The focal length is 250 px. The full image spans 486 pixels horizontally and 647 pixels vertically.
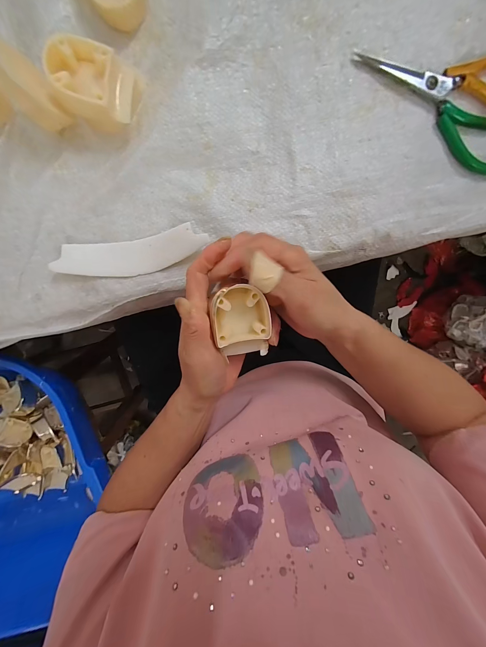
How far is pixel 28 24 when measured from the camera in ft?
0.720

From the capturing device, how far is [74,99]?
0.204 metres

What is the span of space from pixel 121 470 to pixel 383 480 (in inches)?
9.33

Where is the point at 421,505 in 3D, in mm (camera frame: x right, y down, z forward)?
(121, 124, 170)

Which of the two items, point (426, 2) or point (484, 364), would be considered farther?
point (484, 364)

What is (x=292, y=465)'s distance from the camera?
0.206m

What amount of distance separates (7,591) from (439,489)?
87.1cm

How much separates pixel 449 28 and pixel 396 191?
0.491 ft

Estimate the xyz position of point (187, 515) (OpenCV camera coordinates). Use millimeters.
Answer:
(-42, 143, 186)

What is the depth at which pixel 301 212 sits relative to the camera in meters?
0.258

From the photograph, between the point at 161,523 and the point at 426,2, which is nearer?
the point at 161,523

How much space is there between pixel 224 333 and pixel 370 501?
159 millimetres

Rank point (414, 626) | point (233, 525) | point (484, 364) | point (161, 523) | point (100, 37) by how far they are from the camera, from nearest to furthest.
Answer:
point (414, 626) → point (233, 525) → point (161, 523) → point (100, 37) → point (484, 364)

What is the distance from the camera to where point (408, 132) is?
252 millimetres

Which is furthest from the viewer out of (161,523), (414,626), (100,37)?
(100,37)

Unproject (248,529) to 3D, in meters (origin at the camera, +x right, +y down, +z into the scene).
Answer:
(0.004, 0.146, 0.177)

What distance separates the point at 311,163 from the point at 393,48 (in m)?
0.128

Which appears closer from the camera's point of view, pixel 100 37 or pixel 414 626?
pixel 414 626

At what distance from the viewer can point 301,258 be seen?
19.3 cm

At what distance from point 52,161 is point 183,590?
36.1 centimetres

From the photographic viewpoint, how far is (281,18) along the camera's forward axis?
0.232 m

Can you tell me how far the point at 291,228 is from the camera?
25.9 cm

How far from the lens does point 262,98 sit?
0.792 ft
